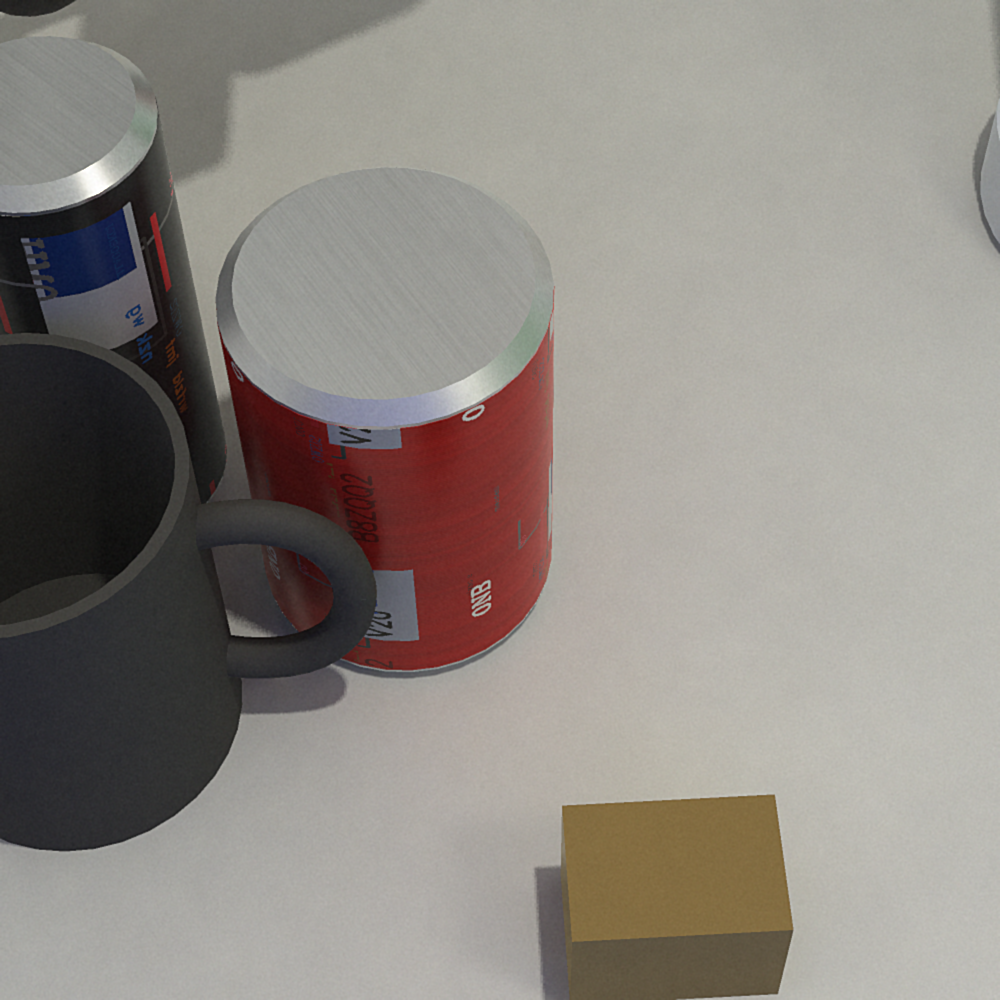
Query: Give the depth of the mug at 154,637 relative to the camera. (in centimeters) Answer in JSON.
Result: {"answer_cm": 45.4}
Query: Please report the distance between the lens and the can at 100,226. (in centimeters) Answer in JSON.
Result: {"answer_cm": 45.8}
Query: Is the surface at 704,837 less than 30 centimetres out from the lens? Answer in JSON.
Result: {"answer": false}
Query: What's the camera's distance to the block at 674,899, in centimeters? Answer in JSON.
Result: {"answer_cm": 45.8}
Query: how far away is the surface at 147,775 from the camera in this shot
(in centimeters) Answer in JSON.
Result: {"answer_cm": 49.0}
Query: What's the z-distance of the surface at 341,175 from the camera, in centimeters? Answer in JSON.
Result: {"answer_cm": 48.0}
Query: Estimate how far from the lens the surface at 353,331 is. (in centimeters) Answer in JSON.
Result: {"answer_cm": 45.4}
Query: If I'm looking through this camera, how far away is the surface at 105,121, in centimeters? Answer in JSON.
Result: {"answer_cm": 45.7}
